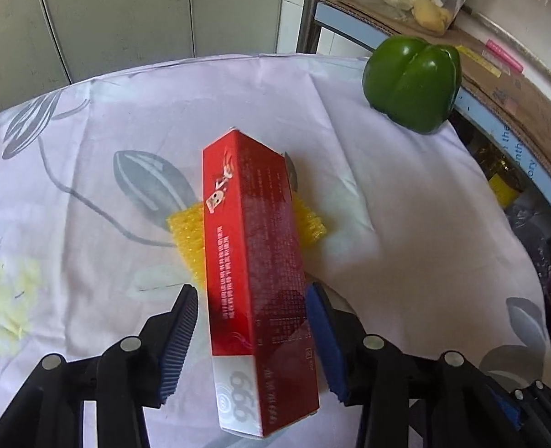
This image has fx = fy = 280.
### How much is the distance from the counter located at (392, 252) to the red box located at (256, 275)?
10.4 centimeters

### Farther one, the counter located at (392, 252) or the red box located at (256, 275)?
the counter

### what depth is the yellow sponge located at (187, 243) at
14.9 centimeters

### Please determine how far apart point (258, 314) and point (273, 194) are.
5.8 centimeters

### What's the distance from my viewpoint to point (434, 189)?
20.2 centimeters

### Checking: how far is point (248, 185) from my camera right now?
12.4 centimeters

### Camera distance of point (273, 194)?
13.4 centimeters

